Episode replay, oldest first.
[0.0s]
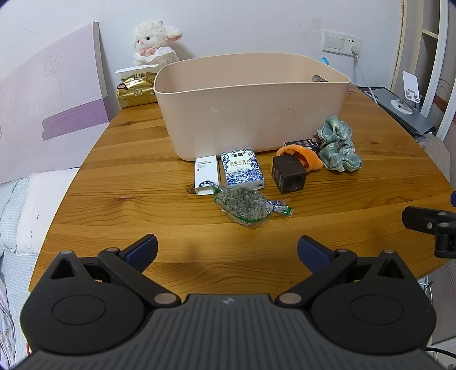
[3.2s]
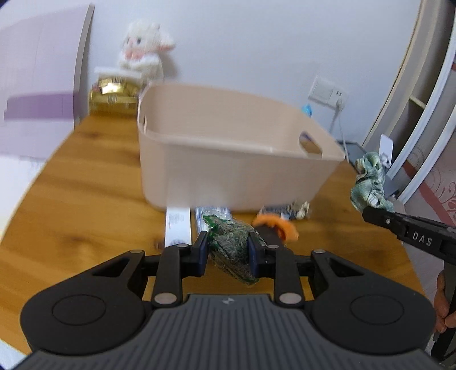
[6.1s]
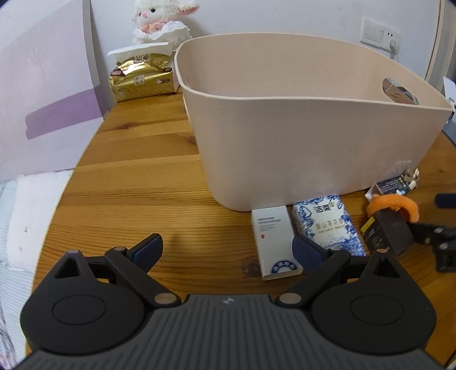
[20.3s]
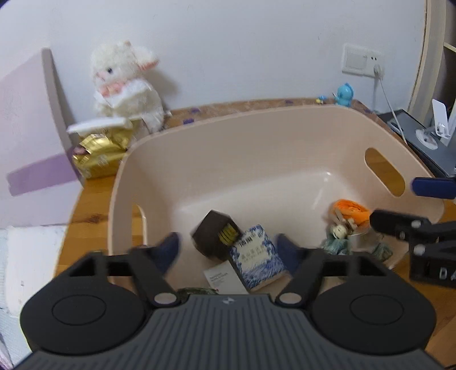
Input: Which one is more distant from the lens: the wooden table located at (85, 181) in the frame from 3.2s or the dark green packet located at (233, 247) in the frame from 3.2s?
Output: wooden table
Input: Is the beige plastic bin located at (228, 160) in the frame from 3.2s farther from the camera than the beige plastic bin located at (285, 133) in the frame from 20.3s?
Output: No.
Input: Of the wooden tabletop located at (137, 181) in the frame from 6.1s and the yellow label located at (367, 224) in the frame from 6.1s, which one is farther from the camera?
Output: wooden tabletop
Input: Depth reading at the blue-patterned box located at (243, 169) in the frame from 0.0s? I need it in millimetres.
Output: 272
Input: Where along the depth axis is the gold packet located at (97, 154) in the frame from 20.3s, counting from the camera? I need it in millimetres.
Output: 334
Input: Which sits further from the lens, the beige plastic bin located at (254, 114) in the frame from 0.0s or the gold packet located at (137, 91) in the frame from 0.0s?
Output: gold packet
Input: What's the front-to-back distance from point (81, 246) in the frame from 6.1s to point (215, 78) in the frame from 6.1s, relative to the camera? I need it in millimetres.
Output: 90
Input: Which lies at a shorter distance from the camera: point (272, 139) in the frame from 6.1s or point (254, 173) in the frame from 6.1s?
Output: point (272, 139) in the frame from 6.1s
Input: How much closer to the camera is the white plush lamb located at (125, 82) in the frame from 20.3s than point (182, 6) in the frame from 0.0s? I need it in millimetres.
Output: 136
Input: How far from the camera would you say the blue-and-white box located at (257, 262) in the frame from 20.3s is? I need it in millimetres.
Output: 210
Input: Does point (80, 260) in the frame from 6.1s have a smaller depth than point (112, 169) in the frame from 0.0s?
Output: Yes.
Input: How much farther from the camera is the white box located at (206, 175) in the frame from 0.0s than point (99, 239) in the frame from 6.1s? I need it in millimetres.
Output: 99
